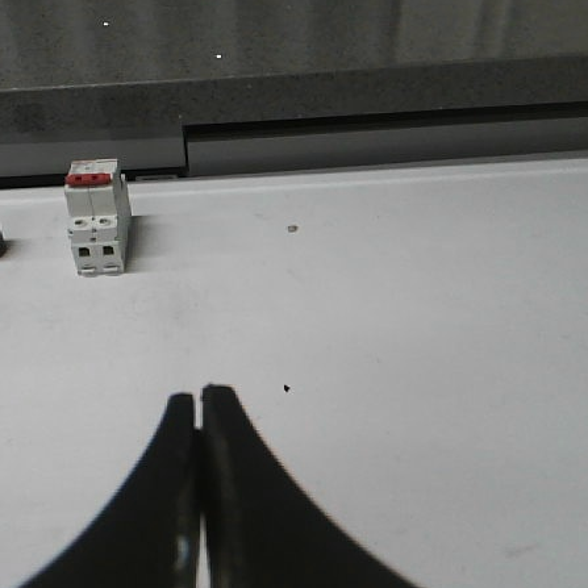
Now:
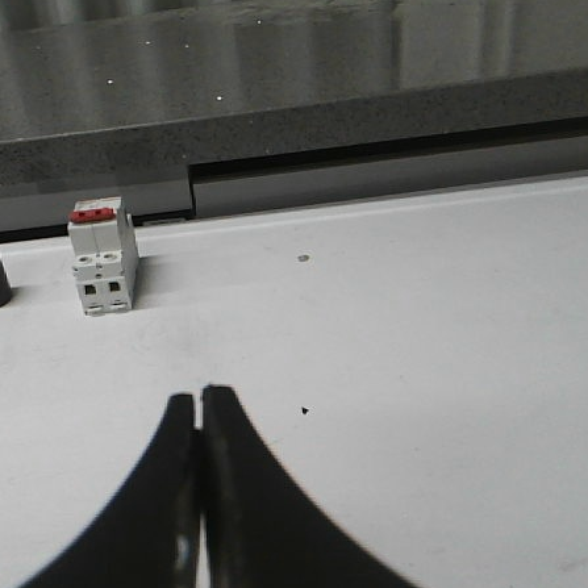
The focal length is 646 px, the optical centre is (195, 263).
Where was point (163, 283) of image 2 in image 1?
[155, 246]
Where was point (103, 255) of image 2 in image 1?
[98, 220]
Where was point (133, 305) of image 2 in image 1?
[125, 268]
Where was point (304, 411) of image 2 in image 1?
[286, 388]
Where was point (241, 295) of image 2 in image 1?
[230, 264]
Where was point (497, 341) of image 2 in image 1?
[470, 328]
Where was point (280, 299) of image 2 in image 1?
[268, 270]
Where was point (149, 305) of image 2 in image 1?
[141, 269]
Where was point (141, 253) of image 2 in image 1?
[133, 212]
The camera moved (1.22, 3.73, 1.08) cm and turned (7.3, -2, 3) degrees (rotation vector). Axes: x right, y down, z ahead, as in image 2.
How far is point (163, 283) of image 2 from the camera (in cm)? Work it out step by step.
Match in image 1: (155, 246)
Lens distortion: small
Corrected for the turn = (155, 246) rotated by (-7.3, 2, -3) degrees = (179, 330)
Disparity in y = 330 - 283 = 47 px
Pixels from centre = 330 - 263 = 67 px
Depth = (focal length × move down - pixels from centre × move ahead) / disparity = (646 × 3.73 - 67 × 1.08) / 47 = (2409.58 - 72.36) / 47 = 2337.22 / 47 = 49.7 cm
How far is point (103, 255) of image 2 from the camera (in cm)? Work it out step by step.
Match in image 1: (98, 220)
Lens distortion: small
Corrected for the turn = (98, 220) rotated by (-7.3, 2, -3) degrees = (121, 307)
Disparity in y = 307 - 255 = 52 px
Pixels from centre = 307 - 263 = 44 px
Depth = (focal length × move down - pixels from centre × move ahead) / disparity = (646 × 3.73 - 44 × 1.08) / 52 = (2409.58 - 47.52) / 52 = 2362.06 / 52 = 45.4 cm
